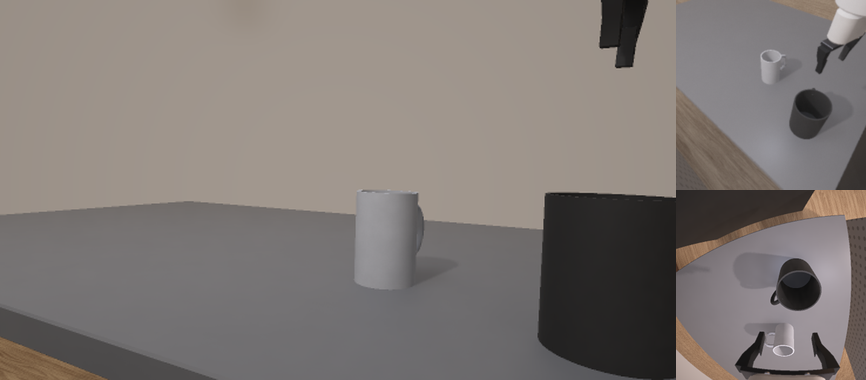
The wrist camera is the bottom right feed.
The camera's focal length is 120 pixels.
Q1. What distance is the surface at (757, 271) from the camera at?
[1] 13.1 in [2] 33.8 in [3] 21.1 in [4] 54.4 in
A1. [1] 13.1 in

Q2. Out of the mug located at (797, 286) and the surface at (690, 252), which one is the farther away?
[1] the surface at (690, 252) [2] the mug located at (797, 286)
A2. [1] the surface at (690, 252)

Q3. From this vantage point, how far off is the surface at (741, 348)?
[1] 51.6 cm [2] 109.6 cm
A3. [1] 51.6 cm

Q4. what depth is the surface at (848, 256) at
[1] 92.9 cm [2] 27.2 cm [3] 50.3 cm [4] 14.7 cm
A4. [2] 27.2 cm

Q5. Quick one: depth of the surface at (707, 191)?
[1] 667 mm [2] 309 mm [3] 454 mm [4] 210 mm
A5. [4] 210 mm

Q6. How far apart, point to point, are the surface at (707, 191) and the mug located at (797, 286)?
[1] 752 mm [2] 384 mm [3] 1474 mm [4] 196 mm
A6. [2] 384 mm

